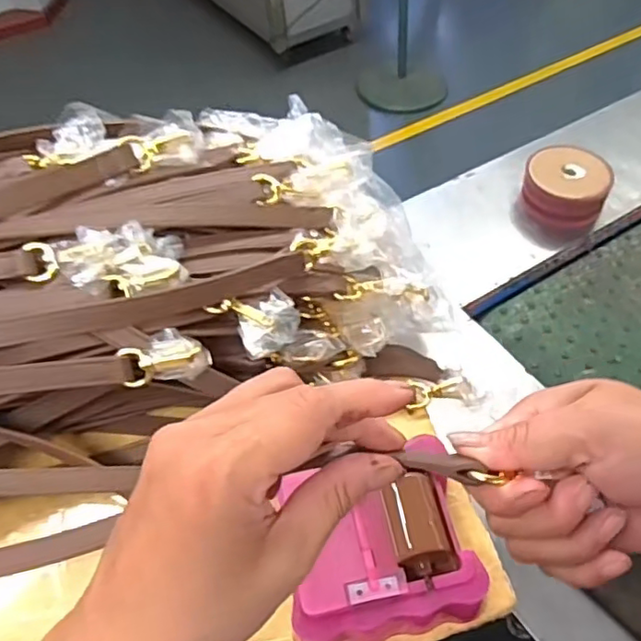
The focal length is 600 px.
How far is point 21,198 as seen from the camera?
0.412 m

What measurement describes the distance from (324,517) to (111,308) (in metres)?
0.216

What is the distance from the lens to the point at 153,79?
8.995ft

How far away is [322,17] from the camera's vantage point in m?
2.706

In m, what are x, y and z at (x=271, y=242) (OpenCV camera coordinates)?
(-0.029, -0.047, 0.408)

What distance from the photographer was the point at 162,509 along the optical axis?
18.8 centimetres

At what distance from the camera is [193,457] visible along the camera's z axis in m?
0.186

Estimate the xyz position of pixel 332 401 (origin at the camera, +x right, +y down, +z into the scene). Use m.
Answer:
(0.005, 0.028, 0.203)

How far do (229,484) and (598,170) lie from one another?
2.728ft

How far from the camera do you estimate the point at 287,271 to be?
38.7cm

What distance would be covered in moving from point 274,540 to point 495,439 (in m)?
0.096

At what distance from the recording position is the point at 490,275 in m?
0.801

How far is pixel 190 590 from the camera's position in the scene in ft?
0.596

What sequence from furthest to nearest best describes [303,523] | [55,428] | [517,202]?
[517,202], [55,428], [303,523]

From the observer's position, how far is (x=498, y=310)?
78.6cm

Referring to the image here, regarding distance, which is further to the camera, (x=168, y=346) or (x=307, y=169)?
(x=307, y=169)

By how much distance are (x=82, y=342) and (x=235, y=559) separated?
8.82 inches

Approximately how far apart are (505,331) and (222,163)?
45.6cm

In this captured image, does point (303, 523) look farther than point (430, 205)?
No

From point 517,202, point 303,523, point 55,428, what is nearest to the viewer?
point 303,523

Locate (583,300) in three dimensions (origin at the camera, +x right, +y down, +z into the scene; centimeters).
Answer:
(35.7, -2.6, 78.3)

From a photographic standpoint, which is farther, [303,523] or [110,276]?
[110,276]

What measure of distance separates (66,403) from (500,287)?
0.572 meters
